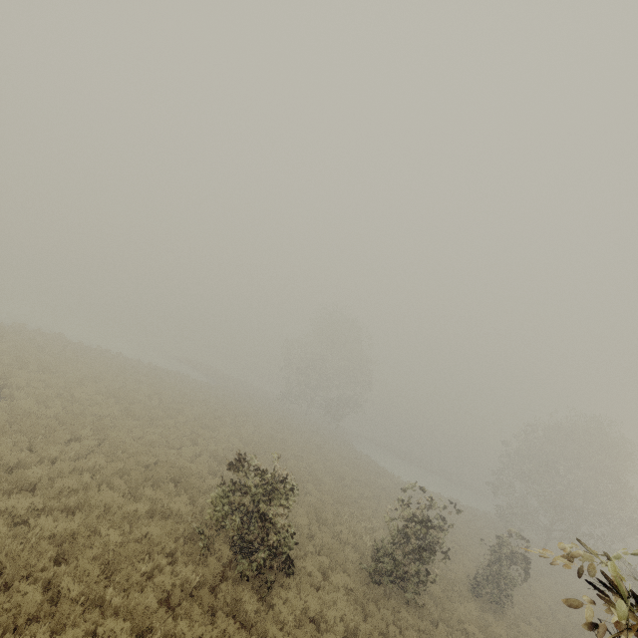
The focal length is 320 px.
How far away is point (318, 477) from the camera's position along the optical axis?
68.4 ft

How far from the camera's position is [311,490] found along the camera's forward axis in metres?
18.5

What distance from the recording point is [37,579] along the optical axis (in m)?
6.29

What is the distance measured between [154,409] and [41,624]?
15.6m

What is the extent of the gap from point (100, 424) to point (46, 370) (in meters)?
6.63

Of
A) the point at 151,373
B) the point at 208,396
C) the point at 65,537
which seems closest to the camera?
the point at 65,537

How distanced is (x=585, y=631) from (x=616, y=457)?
18.7 metres

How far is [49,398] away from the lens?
1380cm

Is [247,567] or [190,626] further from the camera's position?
[247,567]

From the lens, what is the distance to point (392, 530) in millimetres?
10805

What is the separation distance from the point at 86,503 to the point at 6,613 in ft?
11.6

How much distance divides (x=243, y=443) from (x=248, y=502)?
42.6 ft

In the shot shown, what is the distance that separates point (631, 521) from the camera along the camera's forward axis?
28.0 metres

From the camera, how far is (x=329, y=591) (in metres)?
9.93

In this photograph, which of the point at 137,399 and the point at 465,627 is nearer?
the point at 465,627

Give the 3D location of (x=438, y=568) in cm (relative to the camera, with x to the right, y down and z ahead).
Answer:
(551, 1155, 1475)

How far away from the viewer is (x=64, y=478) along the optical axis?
8.98 meters

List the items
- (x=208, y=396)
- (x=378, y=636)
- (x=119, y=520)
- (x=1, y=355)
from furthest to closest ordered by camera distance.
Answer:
(x=208, y=396) > (x=1, y=355) > (x=378, y=636) > (x=119, y=520)

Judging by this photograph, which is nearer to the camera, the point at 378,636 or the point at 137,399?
the point at 378,636

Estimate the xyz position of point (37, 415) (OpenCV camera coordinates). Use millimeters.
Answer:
(-11166, 3814, 12648)

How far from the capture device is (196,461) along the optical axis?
14797 mm
